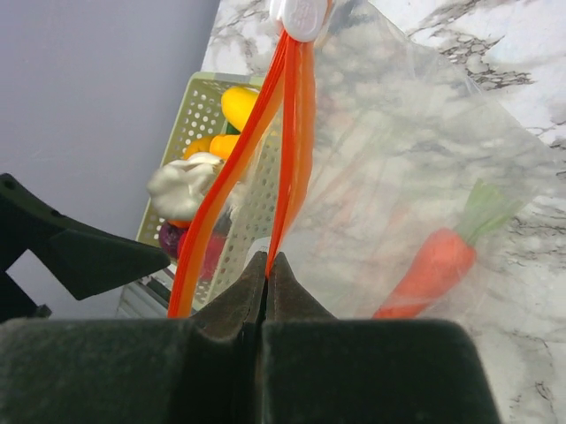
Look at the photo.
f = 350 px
Q1. How big is the depth gap between the spot at pixel (88, 84) and the spot at pixel (368, 56)?
A1. 16.0 centimetres

Q2. Find the depth of the spot at pixel (377, 263).
A2. 37.5 centimetres

Q3. Estimate depth: the spot at pixel (52, 109).
A3. 55.7 centimetres

Q4. So how far away from us is the spot at pixel (58, 261) in this picture?
A4. 23.2 centimetres

Q5. Find the depth of the spot at pixel (77, 271).
A5. 23.7 centimetres

